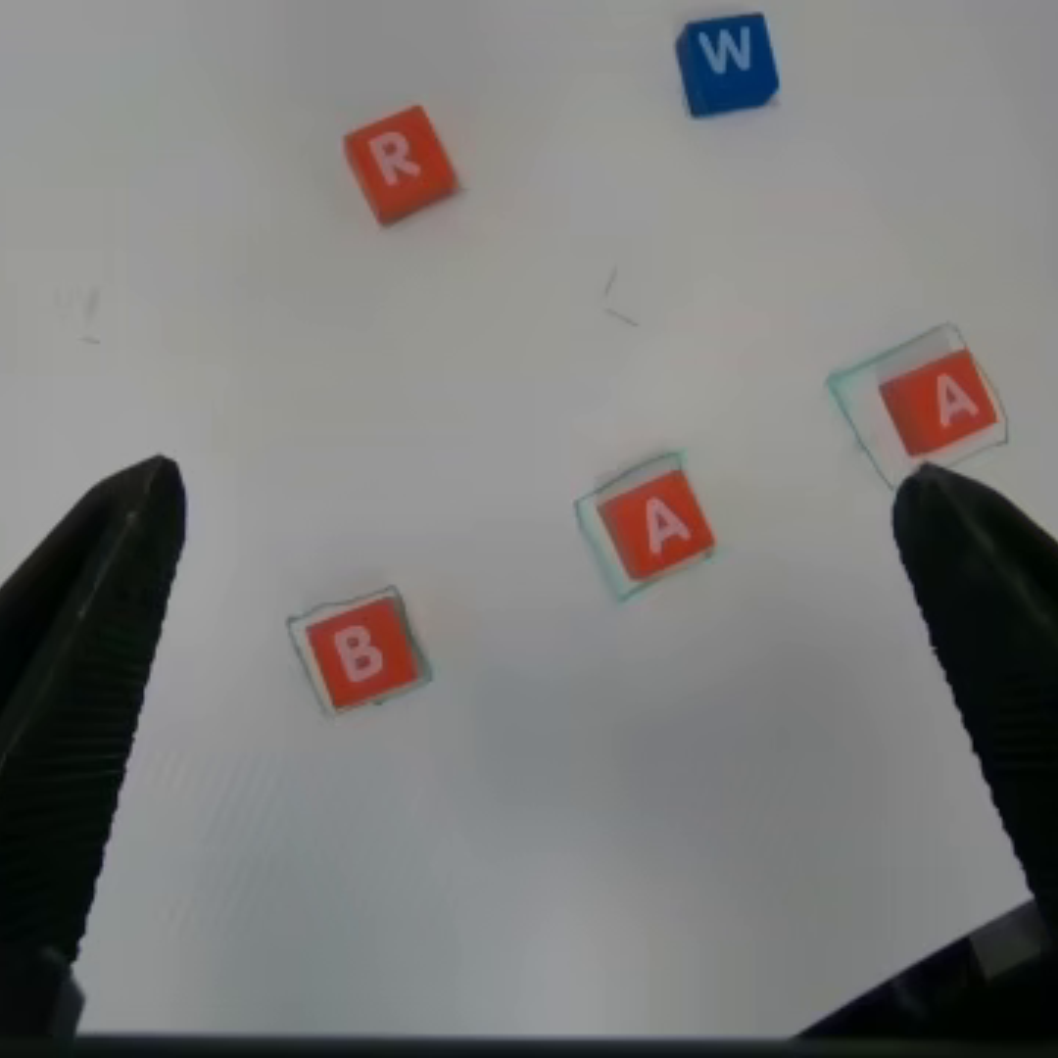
| width of the orange block at column 936, row 398 in scene | 3 centimetres |
| the orange block at column 936, row 398 distance from viewpoint | 34 centimetres |
